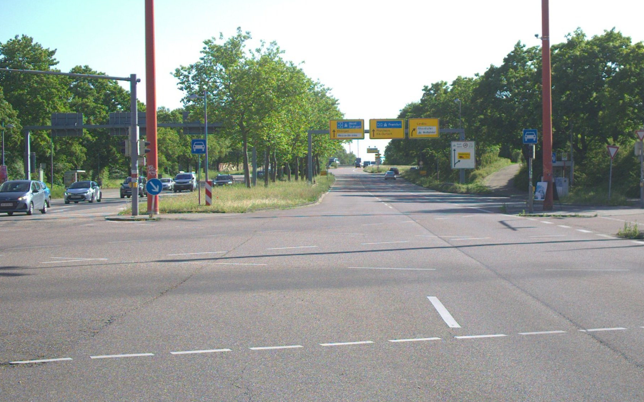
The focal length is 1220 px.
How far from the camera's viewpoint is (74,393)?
29.2 feet

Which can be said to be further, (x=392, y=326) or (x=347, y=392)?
(x=392, y=326)

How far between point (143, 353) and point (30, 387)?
175cm

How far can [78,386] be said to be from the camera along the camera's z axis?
358 inches

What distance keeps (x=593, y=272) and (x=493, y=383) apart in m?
10.7

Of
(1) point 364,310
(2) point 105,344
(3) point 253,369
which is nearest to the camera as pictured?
(3) point 253,369

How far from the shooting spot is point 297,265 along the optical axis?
2065cm

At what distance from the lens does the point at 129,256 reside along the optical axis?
75.8ft

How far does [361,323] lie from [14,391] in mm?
4857

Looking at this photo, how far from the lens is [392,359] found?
10.6 m

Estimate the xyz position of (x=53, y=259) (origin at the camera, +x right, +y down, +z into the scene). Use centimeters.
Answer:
(-480, 104, 2187)

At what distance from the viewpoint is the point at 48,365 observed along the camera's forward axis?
403 inches

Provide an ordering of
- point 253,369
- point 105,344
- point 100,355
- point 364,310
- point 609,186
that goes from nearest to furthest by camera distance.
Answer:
point 253,369
point 100,355
point 105,344
point 364,310
point 609,186

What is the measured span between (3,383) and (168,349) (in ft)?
6.63

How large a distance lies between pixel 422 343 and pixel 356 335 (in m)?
0.83

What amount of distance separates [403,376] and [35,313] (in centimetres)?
569

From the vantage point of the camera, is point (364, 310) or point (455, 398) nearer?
point (455, 398)

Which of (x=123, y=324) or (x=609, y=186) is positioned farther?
(x=609, y=186)

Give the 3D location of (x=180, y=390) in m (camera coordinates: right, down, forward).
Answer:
(-1.04, 1.38, 9.01)

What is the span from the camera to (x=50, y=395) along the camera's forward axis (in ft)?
29.2

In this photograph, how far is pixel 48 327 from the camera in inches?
494

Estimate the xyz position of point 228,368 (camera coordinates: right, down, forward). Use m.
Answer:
(-0.77, 1.36, 10.03)

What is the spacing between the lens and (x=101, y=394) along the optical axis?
8.93 m
